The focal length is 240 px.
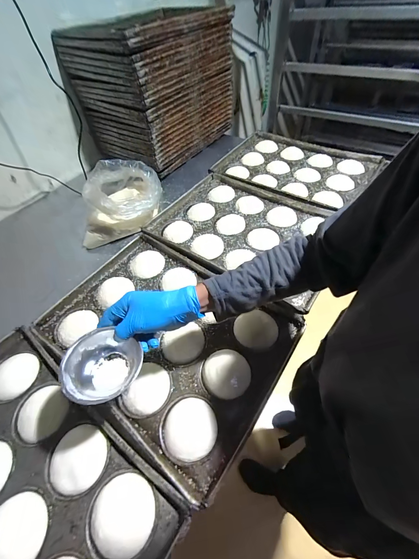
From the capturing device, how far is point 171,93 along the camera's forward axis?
825mm

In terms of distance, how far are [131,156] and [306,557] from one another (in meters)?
1.63

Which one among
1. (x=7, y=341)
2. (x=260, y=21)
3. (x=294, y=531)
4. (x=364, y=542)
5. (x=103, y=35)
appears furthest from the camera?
(x=260, y=21)

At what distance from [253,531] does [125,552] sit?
3.209ft

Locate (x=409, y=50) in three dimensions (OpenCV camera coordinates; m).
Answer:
(1.113, -1.274, 1.350)

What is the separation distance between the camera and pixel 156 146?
873 mm

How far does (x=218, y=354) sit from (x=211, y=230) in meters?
0.39

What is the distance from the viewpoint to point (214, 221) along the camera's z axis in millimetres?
767

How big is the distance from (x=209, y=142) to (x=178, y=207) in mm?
503

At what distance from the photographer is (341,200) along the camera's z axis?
2.575 feet

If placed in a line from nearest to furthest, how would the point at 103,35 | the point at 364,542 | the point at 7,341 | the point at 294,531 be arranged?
the point at 364,542 → the point at 7,341 → the point at 103,35 → the point at 294,531

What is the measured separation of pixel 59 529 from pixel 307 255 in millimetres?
553

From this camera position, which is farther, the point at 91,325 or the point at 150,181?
the point at 150,181

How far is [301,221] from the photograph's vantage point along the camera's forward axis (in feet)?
2.42

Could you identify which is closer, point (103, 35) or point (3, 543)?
point (3, 543)

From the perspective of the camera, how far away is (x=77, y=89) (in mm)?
872

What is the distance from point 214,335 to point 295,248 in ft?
0.88

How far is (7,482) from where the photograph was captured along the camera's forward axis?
402 millimetres

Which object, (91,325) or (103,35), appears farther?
(103,35)

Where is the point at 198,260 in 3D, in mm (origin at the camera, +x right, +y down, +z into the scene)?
(-30, -50, 646)

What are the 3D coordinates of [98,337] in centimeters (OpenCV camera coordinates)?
(-17.7, 9.2, 38.7)

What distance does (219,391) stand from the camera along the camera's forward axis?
46.7 cm

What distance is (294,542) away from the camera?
0.90m
